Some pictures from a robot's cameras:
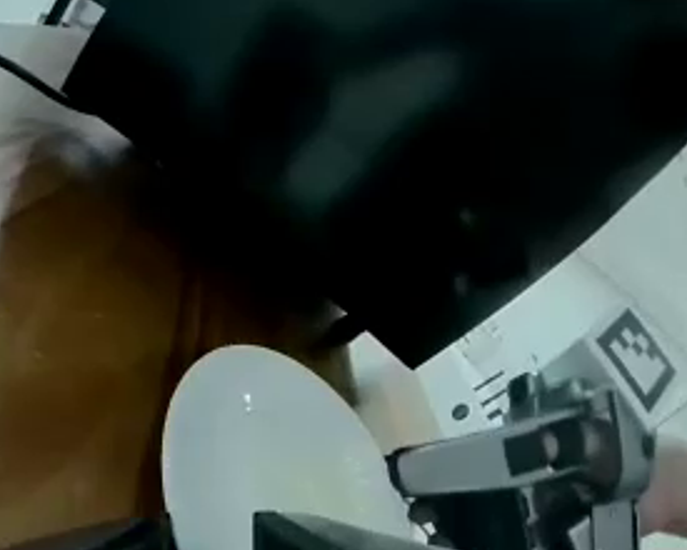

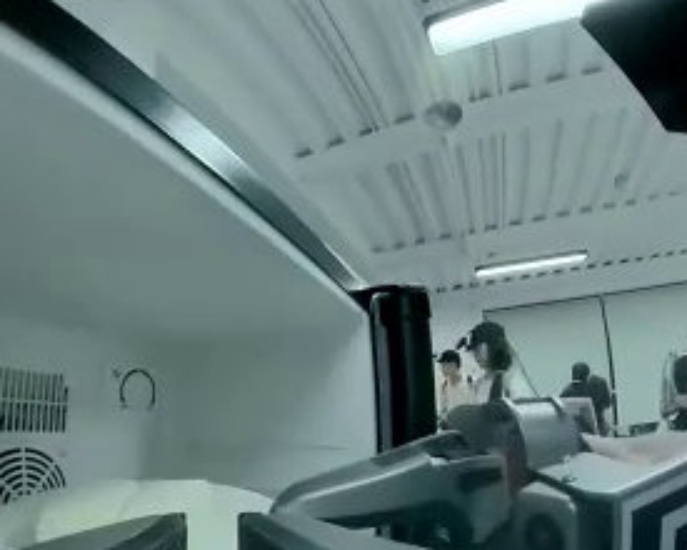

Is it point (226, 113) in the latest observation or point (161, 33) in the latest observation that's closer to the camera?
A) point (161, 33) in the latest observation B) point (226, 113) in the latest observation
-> A
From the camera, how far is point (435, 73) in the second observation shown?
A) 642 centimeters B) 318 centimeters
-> B
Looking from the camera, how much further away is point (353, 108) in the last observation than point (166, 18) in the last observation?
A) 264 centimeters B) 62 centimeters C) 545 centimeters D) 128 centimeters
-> D
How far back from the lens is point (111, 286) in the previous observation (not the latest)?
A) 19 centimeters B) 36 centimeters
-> A
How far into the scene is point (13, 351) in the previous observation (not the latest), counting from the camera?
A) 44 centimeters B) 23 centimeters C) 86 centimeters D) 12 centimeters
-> D
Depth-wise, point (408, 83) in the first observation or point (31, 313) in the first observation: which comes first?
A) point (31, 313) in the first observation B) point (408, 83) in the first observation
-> A
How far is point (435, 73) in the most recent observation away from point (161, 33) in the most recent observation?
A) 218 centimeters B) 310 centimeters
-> A
